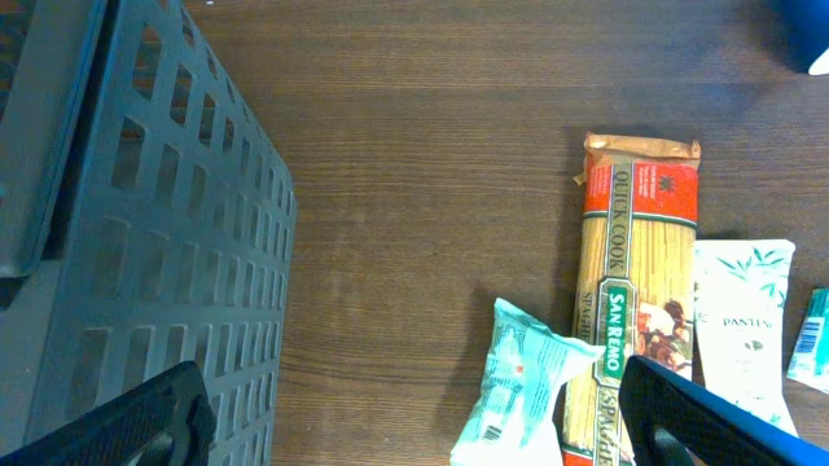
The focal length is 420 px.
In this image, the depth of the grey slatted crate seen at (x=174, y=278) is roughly 7.2 in.
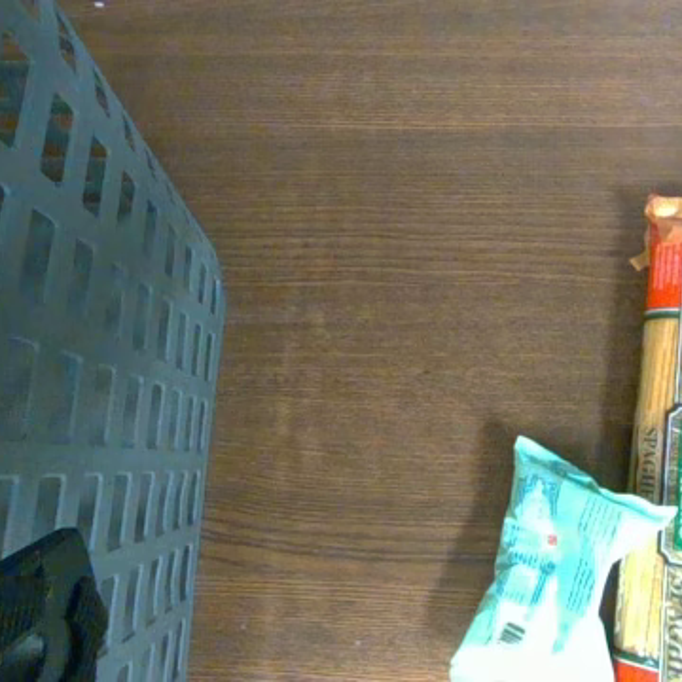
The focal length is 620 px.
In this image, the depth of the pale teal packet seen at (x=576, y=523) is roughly 12.1 in.
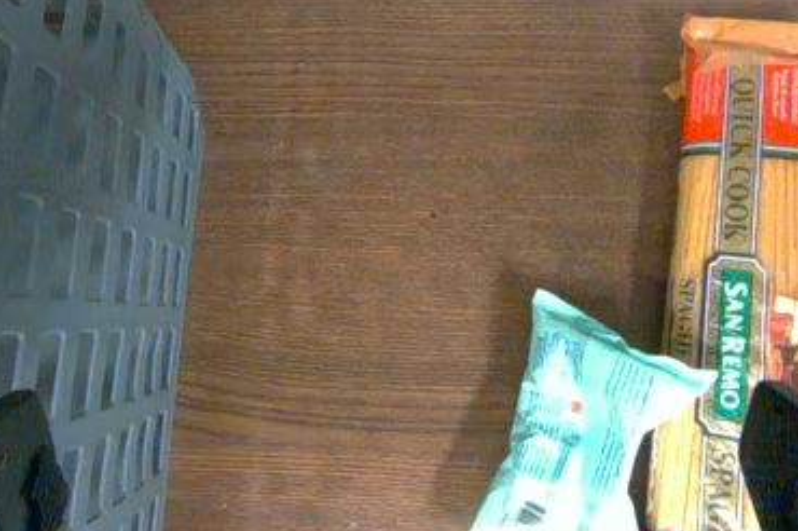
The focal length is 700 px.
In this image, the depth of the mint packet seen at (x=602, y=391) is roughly 12.1 in.
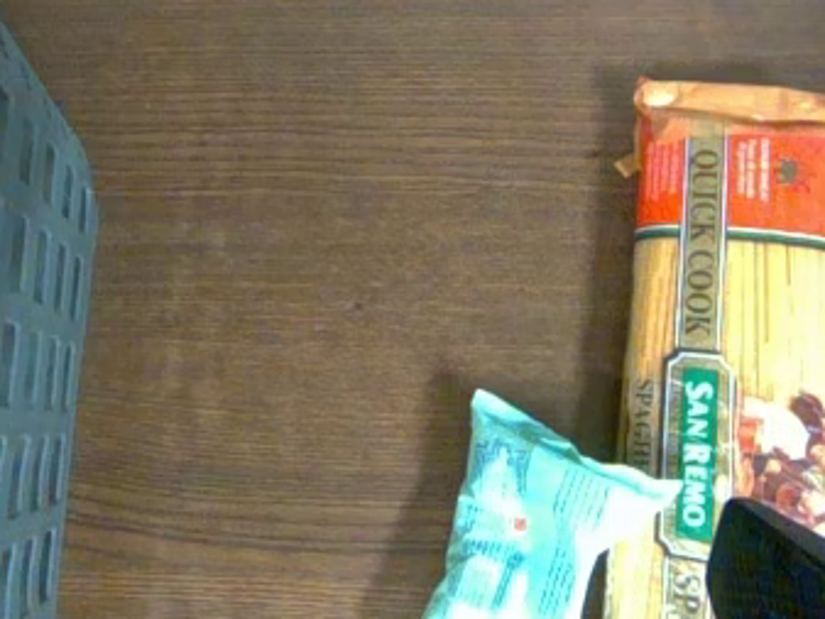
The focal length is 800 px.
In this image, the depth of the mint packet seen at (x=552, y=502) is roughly 12.1 in.
